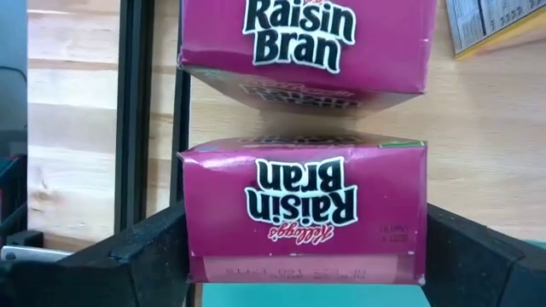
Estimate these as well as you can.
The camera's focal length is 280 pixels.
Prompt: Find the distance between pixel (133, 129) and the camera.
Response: 9.9 inches

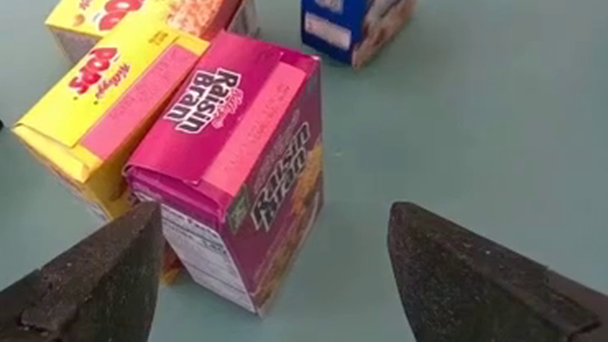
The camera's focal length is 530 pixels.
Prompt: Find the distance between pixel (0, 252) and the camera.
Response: 11.5 inches

